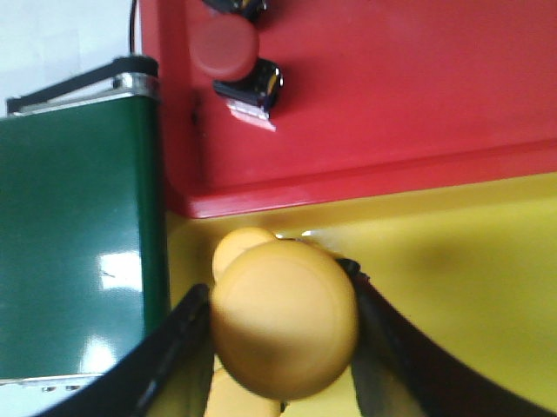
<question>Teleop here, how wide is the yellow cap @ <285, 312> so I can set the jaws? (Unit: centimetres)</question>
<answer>The yellow cap @ <285, 312>: about 3.4 cm.</answer>
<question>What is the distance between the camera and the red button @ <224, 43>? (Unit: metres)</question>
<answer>Maybe 0.229 m.</answer>
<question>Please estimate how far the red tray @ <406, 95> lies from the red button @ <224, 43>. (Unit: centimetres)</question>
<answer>Around 12.7 cm.</answer>
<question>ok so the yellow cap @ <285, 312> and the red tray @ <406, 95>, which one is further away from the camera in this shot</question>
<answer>The red tray, it's more distant.</answer>
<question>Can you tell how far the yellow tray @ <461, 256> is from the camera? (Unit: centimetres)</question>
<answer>Maybe 26.4 cm.</answer>
